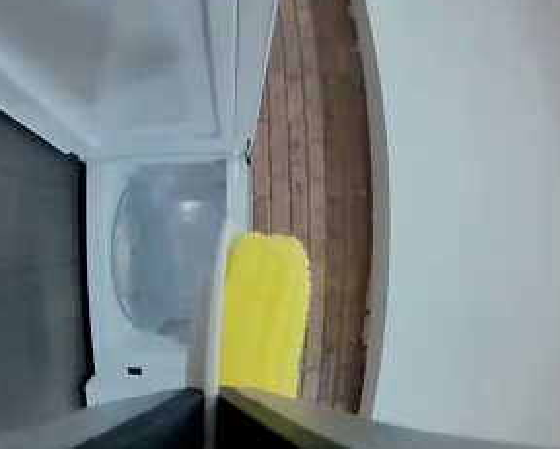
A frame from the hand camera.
<question>Give the depth of the surface at (292, 131) relative to the camera. Answer in inches. Roughly is fine.</question>
<answer>~36 in</answer>
<question>The corn at (265, 311) is how far from the camera? Answer in inches. Roughly is fine.</question>
<answer>~5 in</answer>
<question>Need depth of the surface at (415, 24) from the camera. Answer in inches. Roughly is fine.</question>
<answer>~34 in</answer>
<question>From the camera's point of view, is the surface at (24, 292) or the surface at (436, 251) farther away?</question>
<answer>the surface at (436, 251)</answer>
<question>Is it the case that the surface at (444, 121) lies farther from the camera than the surface at (263, 296)? (yes/no)</question>
<answer>yes</answer>
<question>What's the camera's distance to the surface at (47, 105)? Answer in inches. Roughly is fine.</question>
<answer>~8 in</answer>
<question>Any idea how far the surface at (47, 105) is from the corn at (265, 311)? Answer in inches. Roughly is fine.</question>
<answer>~11 in</answer>
<question>How distant is the surface at (436, 251) from the surface at (263, 296)? Answer in inches. Roughly is fine.</question>
<answer>~34 in</answer>
